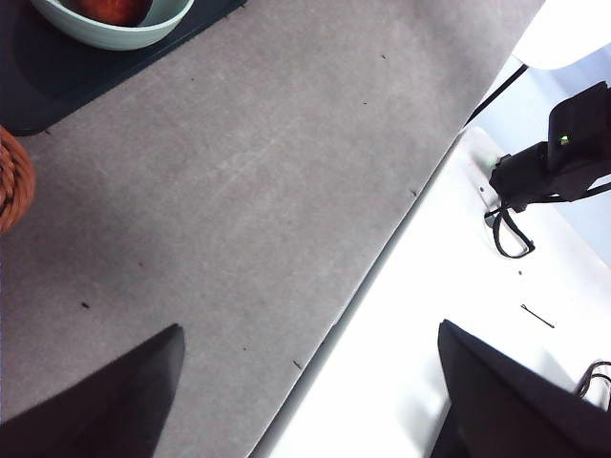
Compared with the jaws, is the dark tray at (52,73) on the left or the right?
My answer: left.
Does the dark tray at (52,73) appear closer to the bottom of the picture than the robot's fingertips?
No.
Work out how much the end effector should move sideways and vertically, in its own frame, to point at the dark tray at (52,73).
Shift 7.3 inches to the left and 2.6 inches up.
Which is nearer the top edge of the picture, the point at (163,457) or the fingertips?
The fingertips are nearer the top of the picture than the point at (163,457).
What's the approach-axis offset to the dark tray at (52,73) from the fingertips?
It's 8.7 inches.
